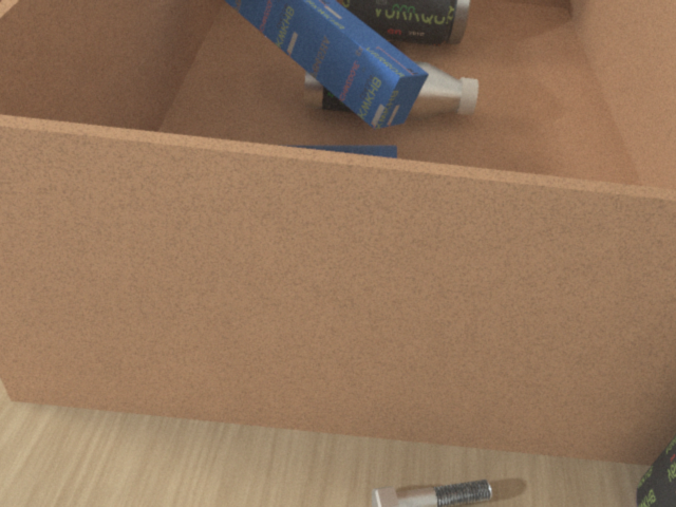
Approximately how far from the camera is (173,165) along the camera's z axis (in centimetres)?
23.1

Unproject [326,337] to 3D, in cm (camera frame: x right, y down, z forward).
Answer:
(-0.5, 3.7, 28.8)

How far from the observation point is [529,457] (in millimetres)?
339

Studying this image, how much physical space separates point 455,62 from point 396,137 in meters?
0.156

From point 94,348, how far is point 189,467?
0.074 metres

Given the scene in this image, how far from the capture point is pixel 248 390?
320 mm

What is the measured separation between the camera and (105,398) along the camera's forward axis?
334 mm

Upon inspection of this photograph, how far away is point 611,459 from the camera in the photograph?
1.112 feet

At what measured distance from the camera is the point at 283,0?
498 millimetres

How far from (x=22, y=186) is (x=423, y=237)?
0.484ft

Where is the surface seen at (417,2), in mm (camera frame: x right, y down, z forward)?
(74, -233, 610)

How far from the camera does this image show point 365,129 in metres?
0.547

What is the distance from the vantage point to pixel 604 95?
62.1 cm

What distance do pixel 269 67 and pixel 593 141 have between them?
0.297 m

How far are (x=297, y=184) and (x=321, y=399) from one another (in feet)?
0.429

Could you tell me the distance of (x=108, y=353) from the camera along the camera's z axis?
30.8cm

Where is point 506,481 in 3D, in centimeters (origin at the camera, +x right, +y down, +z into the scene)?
(8.5, 11.4, 32.8)
